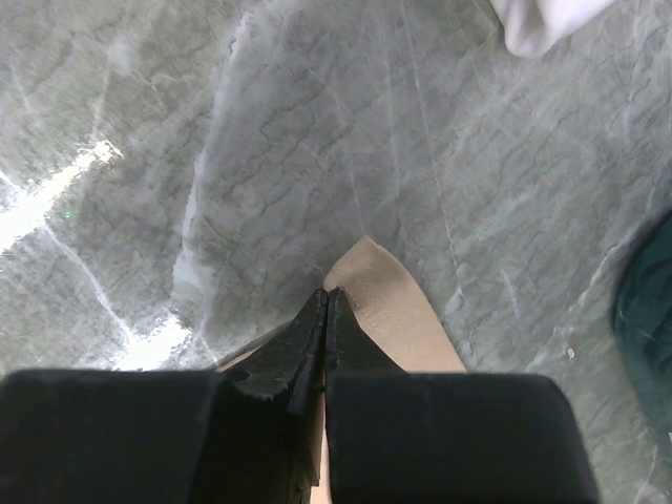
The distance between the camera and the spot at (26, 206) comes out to 4.5 in.
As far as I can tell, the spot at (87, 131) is 4.4 in from the camera.
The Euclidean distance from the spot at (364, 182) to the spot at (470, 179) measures 1.7 in.
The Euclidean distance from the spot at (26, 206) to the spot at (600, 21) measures 7.8 in.
